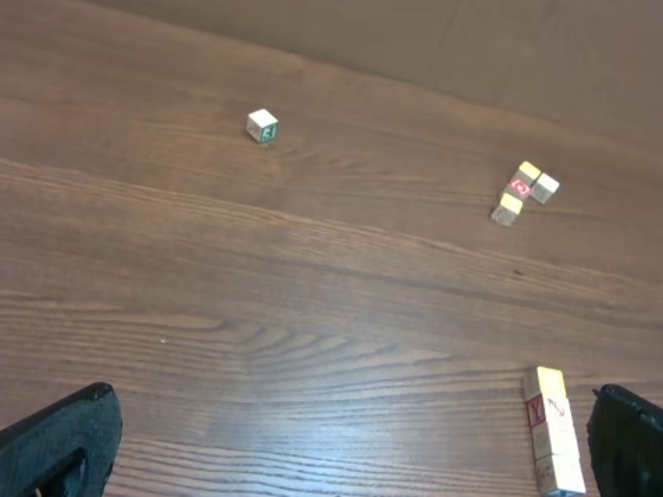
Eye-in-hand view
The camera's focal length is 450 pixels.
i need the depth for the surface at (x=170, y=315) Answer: Depth: 45.1 cm.
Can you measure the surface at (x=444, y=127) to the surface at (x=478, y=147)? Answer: My estimate is 6.9 cm.
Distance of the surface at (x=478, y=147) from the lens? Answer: Depth: 74.9 cm.
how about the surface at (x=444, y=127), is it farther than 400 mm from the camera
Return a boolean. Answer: true
